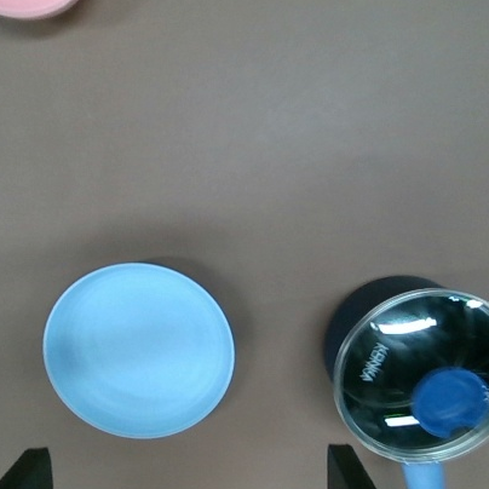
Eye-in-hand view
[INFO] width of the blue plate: 20.0 centimetres
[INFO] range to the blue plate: 50.9 centimetres
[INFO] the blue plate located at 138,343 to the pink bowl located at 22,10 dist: 33.8 centimetres
